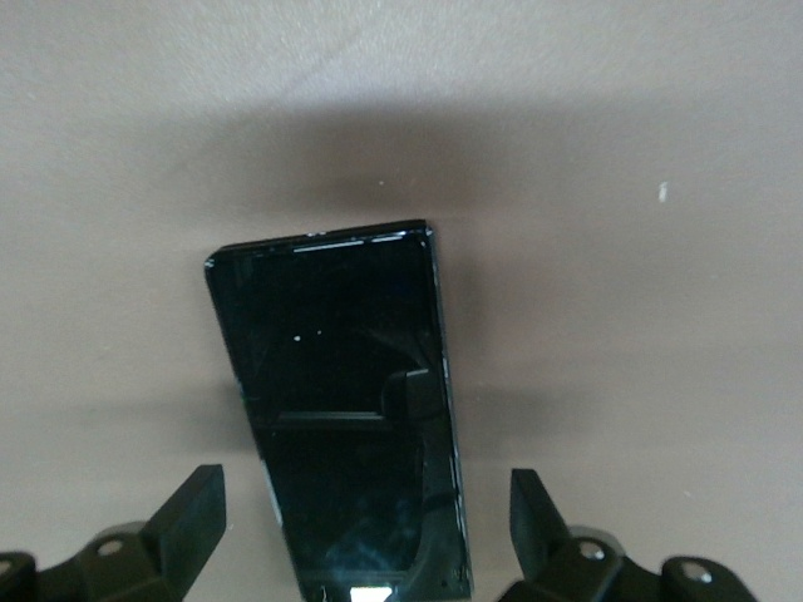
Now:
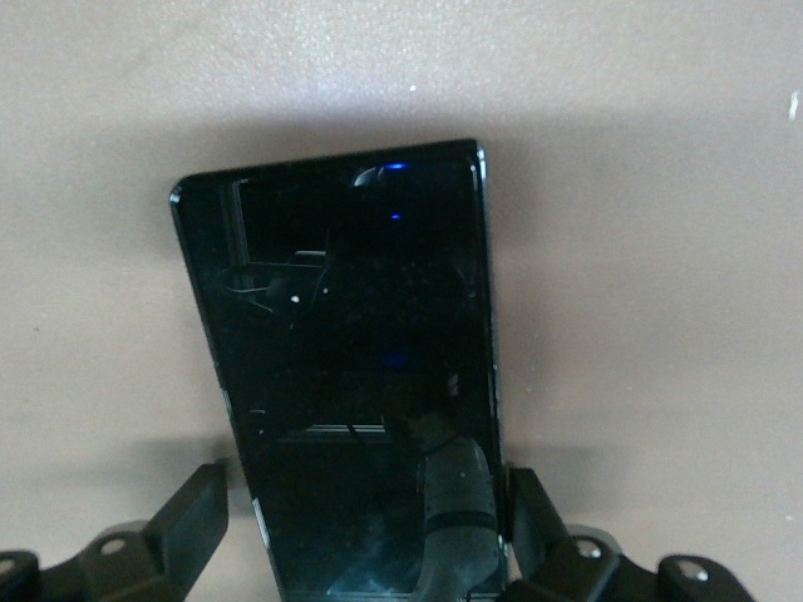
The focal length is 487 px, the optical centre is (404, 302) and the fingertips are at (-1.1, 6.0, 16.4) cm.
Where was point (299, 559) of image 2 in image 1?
[305, 533]
